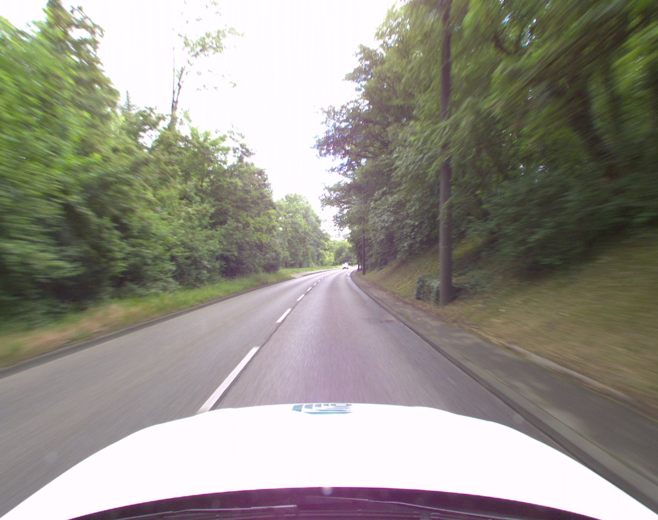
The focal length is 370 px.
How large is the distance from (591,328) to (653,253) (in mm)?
1823

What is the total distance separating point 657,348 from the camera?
464 cm

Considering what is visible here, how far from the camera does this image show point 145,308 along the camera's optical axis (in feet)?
33.8

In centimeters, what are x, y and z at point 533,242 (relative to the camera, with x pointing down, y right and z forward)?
(-40, 482, 888)

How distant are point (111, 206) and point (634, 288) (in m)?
10.5

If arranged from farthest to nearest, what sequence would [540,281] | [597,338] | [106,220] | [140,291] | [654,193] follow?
1. [140,291]
2. [106,220]
3. [540,281]
4. [654,193]
5. [597,338]

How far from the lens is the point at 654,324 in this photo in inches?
202

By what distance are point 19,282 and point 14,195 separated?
1873 mm

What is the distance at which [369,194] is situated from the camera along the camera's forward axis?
1057 inches

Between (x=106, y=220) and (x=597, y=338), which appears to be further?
(x=106, y=220)

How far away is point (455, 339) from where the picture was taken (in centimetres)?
684

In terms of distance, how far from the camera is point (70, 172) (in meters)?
8.48

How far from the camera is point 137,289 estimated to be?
39.1 feet

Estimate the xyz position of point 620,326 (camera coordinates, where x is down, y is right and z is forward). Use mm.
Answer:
(950, 4205, 5459)

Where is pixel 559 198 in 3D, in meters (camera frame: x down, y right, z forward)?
(-1.43, 5.38, 8.84)

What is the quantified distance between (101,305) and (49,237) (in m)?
2.78

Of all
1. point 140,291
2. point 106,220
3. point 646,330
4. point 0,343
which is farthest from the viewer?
point 140,291

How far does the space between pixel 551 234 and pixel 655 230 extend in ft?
7.23

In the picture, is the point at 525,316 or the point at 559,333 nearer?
the point at 559,333

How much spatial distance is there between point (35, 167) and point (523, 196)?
1053cm

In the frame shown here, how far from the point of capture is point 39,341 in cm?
645

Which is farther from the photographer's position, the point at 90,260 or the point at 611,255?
the point at 90,260

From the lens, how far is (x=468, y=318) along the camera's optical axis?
8.83m
